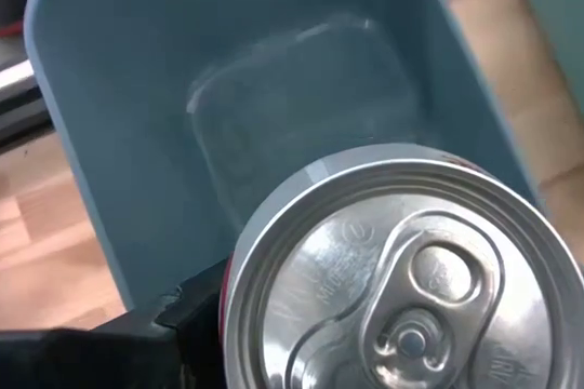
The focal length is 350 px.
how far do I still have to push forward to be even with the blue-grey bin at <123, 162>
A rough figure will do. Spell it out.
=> two centimetres
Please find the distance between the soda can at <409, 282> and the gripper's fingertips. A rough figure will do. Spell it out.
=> five centimetres
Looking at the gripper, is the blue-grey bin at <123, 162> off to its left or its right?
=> left
